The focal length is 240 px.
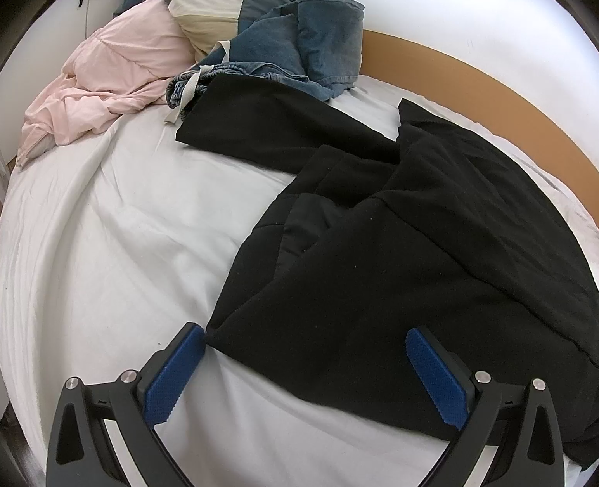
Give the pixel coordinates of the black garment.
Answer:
(381, 261)

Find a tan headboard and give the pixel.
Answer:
(497, 102)

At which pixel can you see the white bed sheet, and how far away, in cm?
[129, 242], 13.1 cm

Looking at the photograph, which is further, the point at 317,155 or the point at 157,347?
the point at 317,155

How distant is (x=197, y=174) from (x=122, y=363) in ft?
0.52

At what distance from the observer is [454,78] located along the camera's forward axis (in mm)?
558

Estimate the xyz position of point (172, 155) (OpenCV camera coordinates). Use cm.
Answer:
(-13.2, -9.3, 21.0)

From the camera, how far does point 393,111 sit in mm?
411

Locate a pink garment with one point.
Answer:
(109,79)

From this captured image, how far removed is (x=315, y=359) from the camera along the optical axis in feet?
0.30

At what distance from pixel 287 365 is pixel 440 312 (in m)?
0.08

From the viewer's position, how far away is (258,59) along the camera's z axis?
361 millimetres

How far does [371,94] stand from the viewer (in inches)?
20.34

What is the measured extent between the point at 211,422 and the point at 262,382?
0.03 m

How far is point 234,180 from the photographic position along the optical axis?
0.18 meters

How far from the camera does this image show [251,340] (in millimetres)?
94

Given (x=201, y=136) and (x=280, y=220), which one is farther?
(x=201, y=136)

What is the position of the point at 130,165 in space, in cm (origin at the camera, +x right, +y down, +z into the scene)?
(-18.1, -8.5, 19.8)

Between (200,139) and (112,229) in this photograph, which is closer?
(112,229)

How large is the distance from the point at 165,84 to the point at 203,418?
0.55 metres

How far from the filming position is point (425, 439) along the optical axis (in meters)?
0.07
